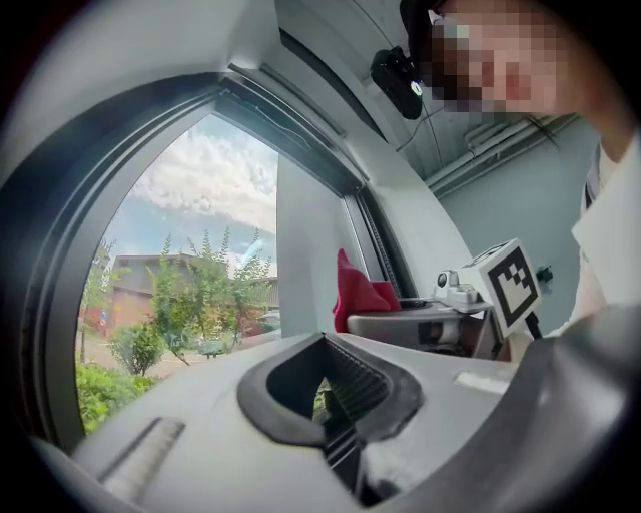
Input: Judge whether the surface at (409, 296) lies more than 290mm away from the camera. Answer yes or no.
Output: Yes
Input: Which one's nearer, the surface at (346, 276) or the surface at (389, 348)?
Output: surface at (389, 348)
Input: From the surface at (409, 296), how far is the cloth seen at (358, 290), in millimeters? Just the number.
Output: 451
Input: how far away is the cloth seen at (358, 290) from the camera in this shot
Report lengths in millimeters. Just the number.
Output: 149
